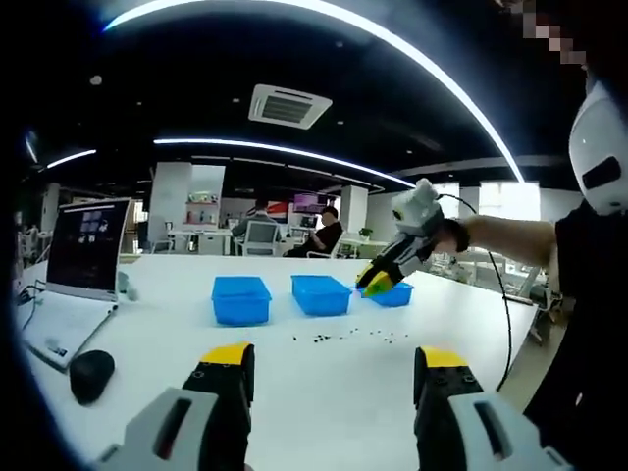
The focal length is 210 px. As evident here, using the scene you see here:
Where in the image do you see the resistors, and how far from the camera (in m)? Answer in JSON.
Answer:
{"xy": [350, 333], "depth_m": 0.380}

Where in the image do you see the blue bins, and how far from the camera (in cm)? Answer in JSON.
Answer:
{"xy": [321, 293], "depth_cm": 45.2}

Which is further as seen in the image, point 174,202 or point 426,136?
point 174,202

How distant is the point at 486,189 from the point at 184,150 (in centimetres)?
676.4

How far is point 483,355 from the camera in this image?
27.5cm

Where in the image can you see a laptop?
(83, 250)

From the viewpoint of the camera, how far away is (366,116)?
92.98 inches

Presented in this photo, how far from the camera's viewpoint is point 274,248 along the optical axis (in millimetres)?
2888

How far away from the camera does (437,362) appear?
0.08m

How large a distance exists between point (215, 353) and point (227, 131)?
12.706 ft

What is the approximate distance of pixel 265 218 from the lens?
2.76 metres

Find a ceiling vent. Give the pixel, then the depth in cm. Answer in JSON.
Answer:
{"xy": [287, 106], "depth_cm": 203.5}

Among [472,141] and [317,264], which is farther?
[472,141]

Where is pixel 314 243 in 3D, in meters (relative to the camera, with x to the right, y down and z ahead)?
(-0.189, -0.122, 2.649)

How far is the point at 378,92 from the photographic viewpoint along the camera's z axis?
5.888ft

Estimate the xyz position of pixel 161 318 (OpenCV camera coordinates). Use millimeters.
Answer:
(-334, 129, 296)

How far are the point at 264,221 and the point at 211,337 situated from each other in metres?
2.61

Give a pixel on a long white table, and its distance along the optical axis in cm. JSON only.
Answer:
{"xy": [323, 384], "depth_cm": 22.9}

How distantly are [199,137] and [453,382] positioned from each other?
13.964 feet

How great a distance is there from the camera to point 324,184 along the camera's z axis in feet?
16.88

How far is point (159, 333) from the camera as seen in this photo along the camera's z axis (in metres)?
0.25

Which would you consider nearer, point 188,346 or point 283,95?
point 188,346
